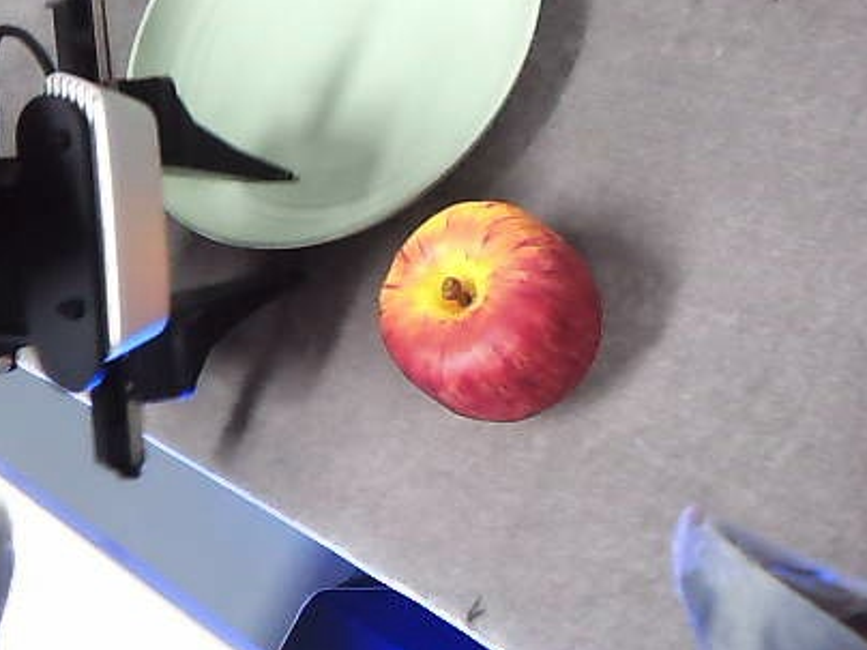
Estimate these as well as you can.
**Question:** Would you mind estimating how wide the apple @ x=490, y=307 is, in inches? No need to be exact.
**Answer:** around 3 inches

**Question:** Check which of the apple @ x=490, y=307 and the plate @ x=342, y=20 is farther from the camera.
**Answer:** the plate

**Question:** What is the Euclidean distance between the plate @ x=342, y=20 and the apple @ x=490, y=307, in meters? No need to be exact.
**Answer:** around 0.21 meters

